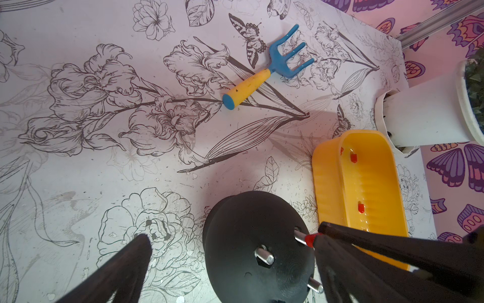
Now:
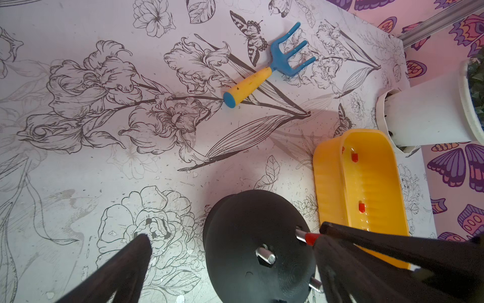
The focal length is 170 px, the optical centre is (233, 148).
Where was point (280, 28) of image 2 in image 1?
[279, 30]
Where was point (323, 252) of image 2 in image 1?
on the gripper
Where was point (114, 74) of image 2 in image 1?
[114, 77]
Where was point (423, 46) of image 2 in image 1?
[421, 47]
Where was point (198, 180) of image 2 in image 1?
[197, 182]
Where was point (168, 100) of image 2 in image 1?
[168, 102]
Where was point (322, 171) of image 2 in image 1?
[321, 172]
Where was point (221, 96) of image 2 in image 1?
[220, 98]
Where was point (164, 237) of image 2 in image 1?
[164, 238]
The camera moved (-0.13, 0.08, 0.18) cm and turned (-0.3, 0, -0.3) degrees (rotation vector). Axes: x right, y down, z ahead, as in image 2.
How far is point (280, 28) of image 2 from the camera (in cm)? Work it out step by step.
Same point in image 1: (279, 30)
Lens distortion: small, but non-square pixels can throw off triangulation
Estimated depth: about 34.1 cm
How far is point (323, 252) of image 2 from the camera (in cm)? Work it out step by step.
Same point in image 1: it moves with the camera, so can't triangulate
Estimated depth: about 9.0 cm
